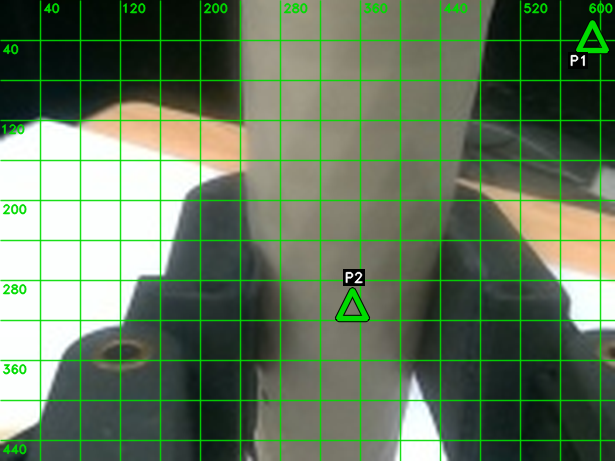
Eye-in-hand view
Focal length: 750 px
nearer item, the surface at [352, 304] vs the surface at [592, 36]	surface at [352, 304]
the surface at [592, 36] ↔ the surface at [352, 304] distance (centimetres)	177.4
